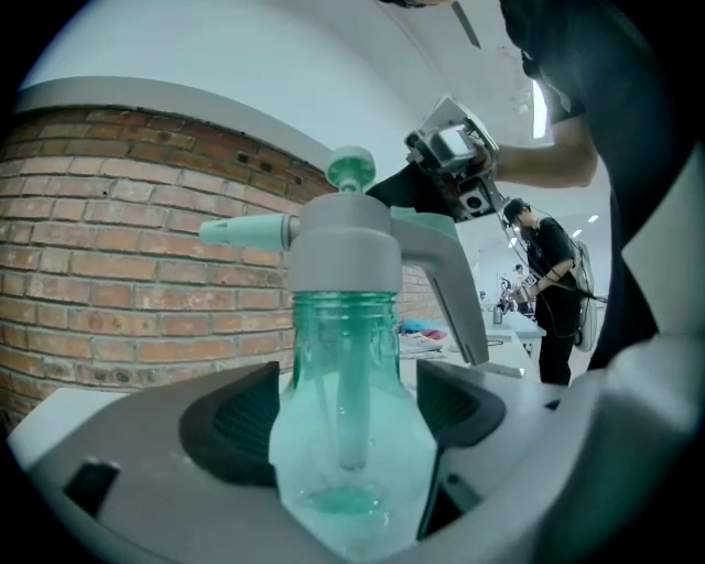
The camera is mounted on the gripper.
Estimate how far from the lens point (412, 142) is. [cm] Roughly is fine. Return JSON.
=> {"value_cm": 16}
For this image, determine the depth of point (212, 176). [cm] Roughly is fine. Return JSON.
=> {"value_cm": 31}
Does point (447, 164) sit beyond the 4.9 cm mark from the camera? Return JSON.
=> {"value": true}
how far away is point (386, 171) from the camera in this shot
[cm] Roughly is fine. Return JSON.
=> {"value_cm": 68}
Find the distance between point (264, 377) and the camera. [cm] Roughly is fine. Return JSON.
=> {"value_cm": 6}
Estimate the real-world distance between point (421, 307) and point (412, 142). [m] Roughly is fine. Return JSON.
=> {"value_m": 1.17}
